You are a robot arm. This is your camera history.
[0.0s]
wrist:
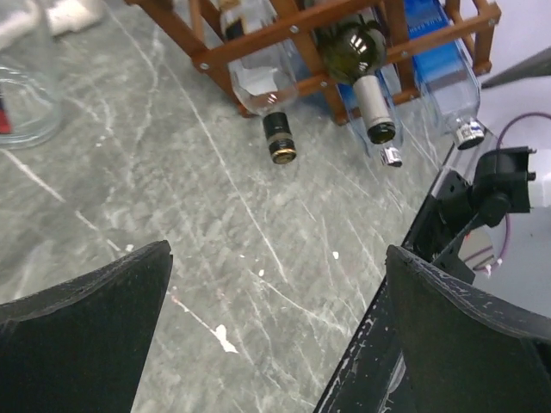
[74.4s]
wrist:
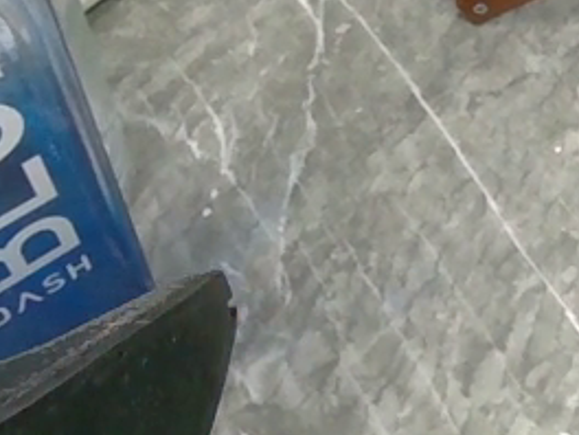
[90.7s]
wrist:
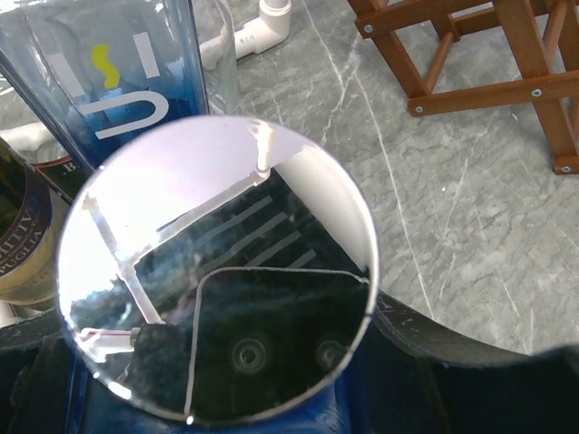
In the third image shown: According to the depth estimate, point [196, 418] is 7 cm from the camera.
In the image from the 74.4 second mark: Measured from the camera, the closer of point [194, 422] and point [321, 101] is point [194, 422].
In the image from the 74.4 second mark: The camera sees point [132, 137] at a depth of 50 cm.
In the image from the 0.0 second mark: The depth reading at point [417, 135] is 65 cm.
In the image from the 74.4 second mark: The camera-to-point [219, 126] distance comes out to 50 cm.
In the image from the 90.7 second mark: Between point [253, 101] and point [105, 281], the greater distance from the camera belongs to point [253, 101].
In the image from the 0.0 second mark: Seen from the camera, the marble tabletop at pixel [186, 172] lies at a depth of 44 cm.
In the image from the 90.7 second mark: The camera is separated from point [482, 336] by 35 cm.
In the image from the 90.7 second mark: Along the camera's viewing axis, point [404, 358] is 7 cm out.
